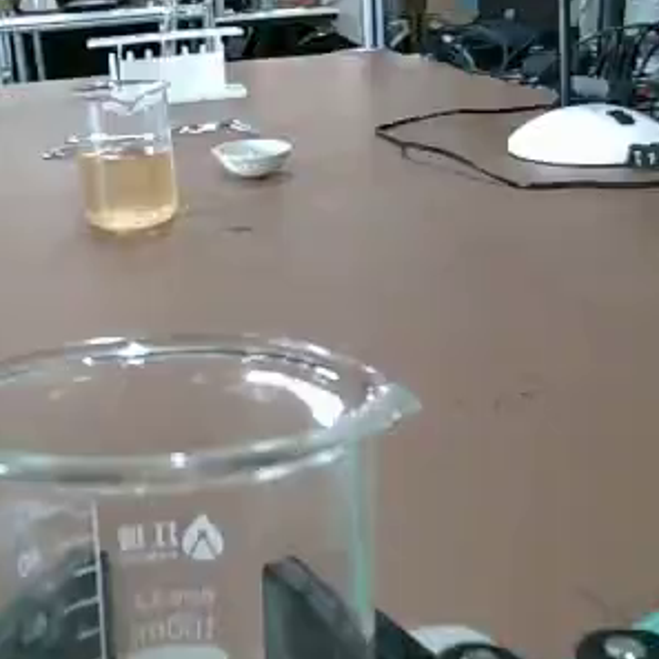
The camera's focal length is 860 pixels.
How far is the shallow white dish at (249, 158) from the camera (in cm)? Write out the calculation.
Real size: about 5.9 cm
Opposite edges: (218, 158), (287, 158)
Size in the image = 287 - 218 = 69 px
Distance from the camera = focal length * real size / size in the image = 860 * 5.9 / 69 = 73.5 cm
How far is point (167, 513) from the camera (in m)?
0.096
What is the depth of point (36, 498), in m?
0.097
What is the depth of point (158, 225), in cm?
63.5
